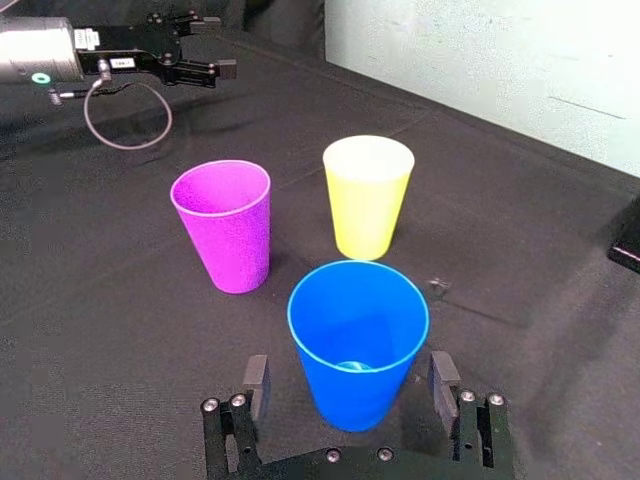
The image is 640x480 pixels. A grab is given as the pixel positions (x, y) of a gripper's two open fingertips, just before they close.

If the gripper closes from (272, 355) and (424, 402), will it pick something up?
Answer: Yes

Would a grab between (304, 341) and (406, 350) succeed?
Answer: No

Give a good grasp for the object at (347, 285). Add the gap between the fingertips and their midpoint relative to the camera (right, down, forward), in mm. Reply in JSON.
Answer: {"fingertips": [[271, 336], [442, 354]], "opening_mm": 85, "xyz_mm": [16, 50, 196]}

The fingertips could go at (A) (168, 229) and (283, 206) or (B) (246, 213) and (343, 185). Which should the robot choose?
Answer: A

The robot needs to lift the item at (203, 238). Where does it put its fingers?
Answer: [[164, 234], [288, 209]]

